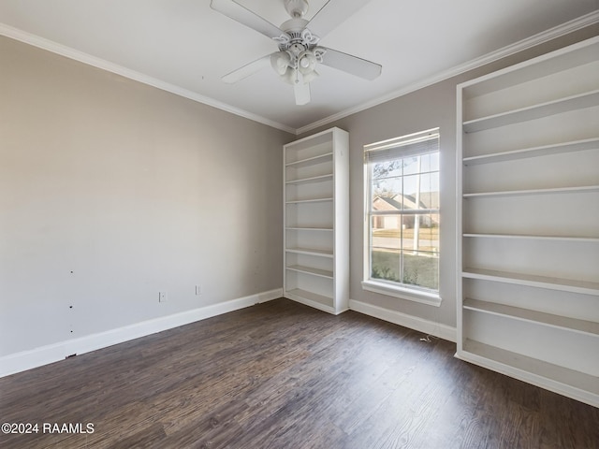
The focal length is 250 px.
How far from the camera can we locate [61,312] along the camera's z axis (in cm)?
229

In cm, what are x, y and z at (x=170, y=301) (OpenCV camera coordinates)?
(-152, 91, 295)

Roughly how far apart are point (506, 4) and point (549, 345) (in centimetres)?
265

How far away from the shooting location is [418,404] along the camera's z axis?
68.3 inches

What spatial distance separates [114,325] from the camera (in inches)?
101

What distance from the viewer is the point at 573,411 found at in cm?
167

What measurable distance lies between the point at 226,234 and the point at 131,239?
44.5 inches

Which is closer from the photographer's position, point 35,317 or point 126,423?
point 126,423

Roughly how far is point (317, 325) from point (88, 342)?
7.71ft

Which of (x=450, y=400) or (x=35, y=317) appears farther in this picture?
(x=35, y=317)

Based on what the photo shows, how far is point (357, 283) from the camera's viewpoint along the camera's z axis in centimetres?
345

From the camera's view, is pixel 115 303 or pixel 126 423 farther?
pixel 115 303

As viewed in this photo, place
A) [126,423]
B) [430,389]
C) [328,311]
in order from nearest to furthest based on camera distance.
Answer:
1. [126,423]
2. [430,389]
3. [328,311]

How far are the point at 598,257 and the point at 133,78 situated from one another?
4478 millimetres

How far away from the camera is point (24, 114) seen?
2.14m

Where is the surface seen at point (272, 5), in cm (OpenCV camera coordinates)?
(-19, -157, 178)

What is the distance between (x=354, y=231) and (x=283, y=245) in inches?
49.6

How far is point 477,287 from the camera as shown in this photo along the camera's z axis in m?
2.41

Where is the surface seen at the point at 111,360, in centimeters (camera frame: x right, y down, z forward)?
(-172, 125, 228)

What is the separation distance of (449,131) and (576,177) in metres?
1.07

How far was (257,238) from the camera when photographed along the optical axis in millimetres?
3850

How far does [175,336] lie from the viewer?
2.75 meters

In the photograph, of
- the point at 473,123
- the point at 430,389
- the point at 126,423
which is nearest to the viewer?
the point at 126,423
